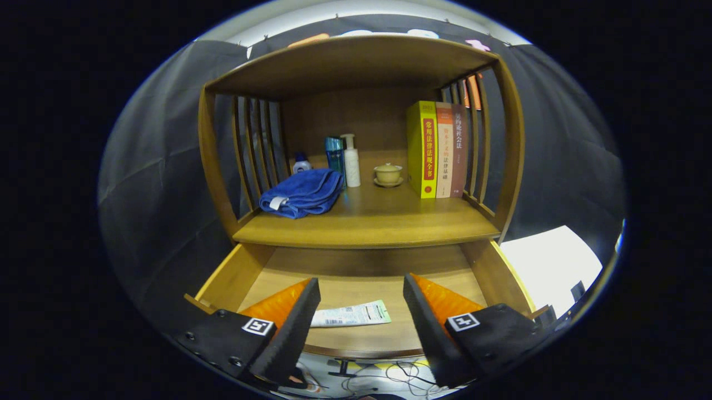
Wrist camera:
Of the two, the point at column 222, row 220 and the point at column 307, row 122, the farther is the point at column 307, row 122.
The depth of the point at column 265, row 108 is 0.42 metres.
The Euclidean distance from the point at column 253, row 278 to the point at column 222, row 220 measures 0.17 metres.
From the lens, the point at column 404, row 329 is about 0.23 metres away.
Judging by eye, the point at column 327, row 330 is 0.24 metres from the camera.
Between the point at column 327, row 330 and the point at column 317, row 194, the distance is 0.32 metres.
The estimated depth of the point at column 253, row 278 from the camera is 0.35 metres.
The depth at the point at column 317, row 194 is 0.40 metres.
